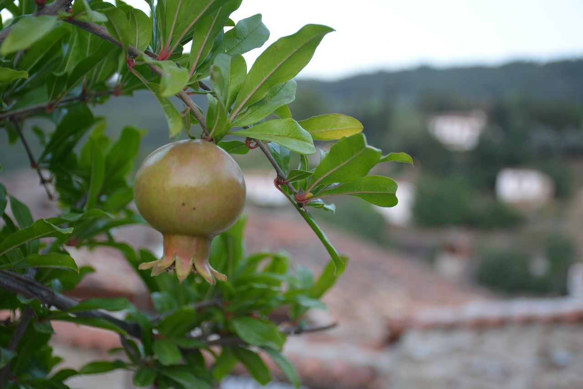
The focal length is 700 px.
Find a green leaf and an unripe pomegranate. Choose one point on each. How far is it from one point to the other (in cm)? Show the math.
Green leaf: pixel (280, 64), depth ≈ 40.4 cm
Unripe pomegranate: pixel (188, 203), depth ≈ 38.7 cm
Difference across the image ≈ 9.4 cm
Depth difference = 40.4 - 38.7 = 1.7 cm
Total distance = √(difference across the image² + depth difference²) = √(9.4² + 1.7²) = 9.6 cm
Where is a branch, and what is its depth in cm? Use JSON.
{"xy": [135, 54], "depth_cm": 40.5}
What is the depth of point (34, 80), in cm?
52.6
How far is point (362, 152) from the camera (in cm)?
40.3
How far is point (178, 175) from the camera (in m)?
0.386
